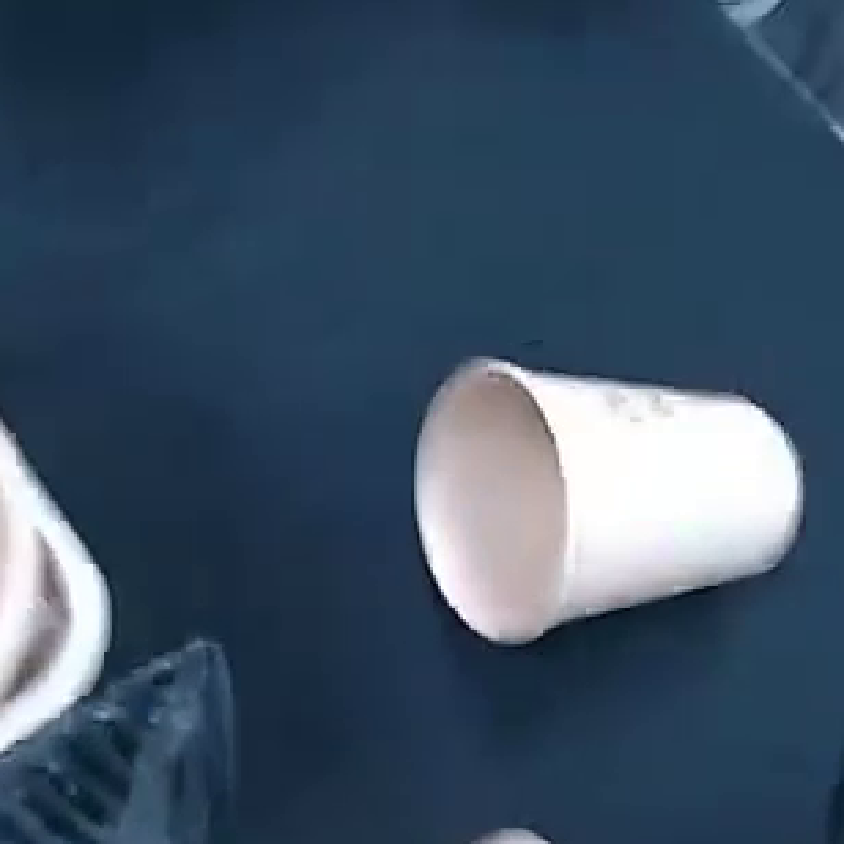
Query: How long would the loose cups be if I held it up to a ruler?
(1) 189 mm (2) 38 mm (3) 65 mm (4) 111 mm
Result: 4
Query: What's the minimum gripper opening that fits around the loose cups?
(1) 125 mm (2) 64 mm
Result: 2
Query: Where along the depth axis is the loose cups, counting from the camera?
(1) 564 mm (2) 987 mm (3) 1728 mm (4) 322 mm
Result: 4
